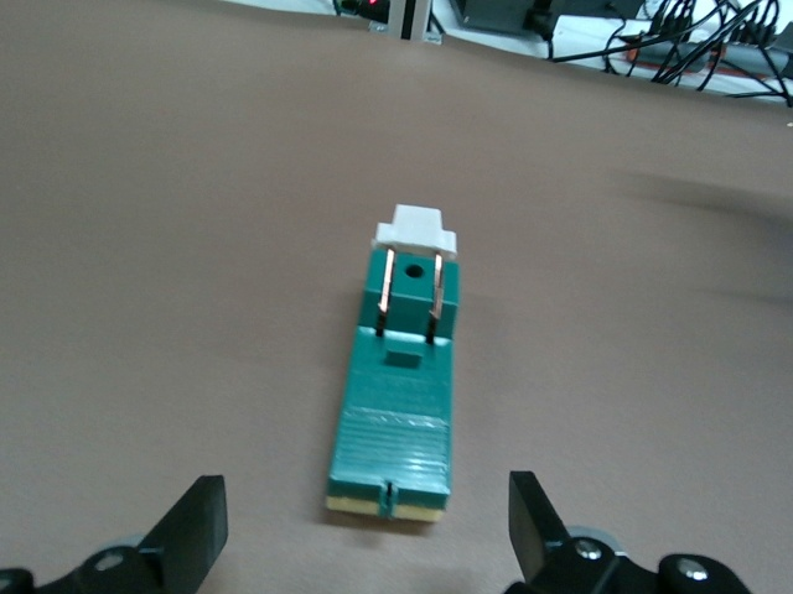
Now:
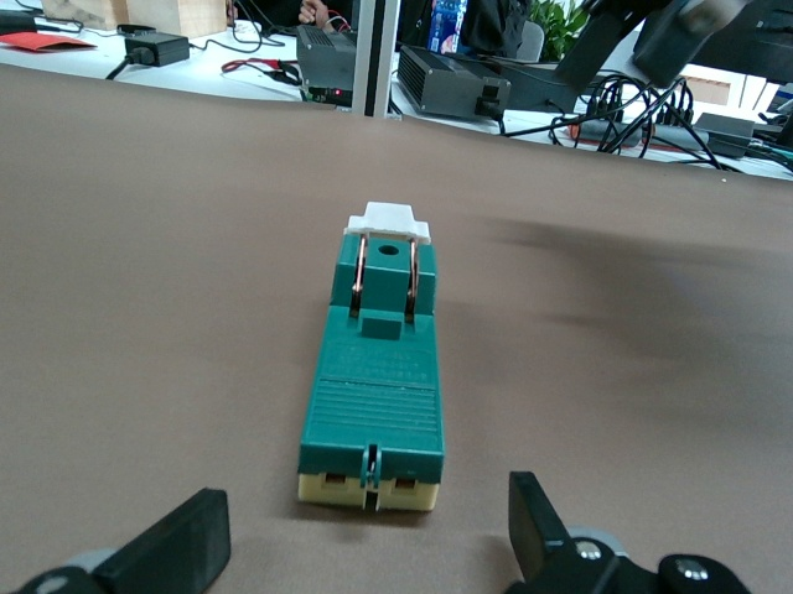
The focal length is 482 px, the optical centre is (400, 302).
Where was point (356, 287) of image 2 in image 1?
[382, 307]
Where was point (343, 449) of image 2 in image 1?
[365, 485]
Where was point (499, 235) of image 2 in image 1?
[531, 207]
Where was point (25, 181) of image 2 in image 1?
[60, 137]
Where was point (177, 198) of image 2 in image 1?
[208, 159]
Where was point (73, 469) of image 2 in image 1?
[140, 471]
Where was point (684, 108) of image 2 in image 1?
[766, 23]
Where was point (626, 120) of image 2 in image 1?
[693, 40]
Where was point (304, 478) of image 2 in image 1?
[331, 498]
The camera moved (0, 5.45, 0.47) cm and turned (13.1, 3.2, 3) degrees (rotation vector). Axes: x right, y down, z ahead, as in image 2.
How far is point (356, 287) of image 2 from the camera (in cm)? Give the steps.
In image 1: (382, 307)
Lens distortion: small
With the camera's turn undone = (382, 307) rotated by (-13.1, -3.2, -3) degrees = (357, 421)
Shift in y = 421 - 287 = 134 px
Pixels from centre = 421 - 302 = 119 px
Depth = (focal length * move down - pixels from centre * move ahead) / shift = (482 * 5.45 - 119 * 0.47) / 134 = (2626.9 - 55.93) / 134 = 2570.97 / 134 = 19.2 cm
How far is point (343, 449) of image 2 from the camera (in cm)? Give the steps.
In image 1: (365, 485)
Lens distortion: small
With the camera's turn undone = (365, 485) rotated by (-13.1, -3.2, -3) degrees = (346, 630)
Shift in y = 630 - 449 = 181 px
Pixels from centre = 630 - 302 = 328 px
Depth = (focal length * move down - pixels from centre * move ahead) / shift = (482 * 5.45 - 328 * 0.47) / 181 = (2626.9 - 154.16) / 181 = 2472.74 / 181 = 13.7 cm
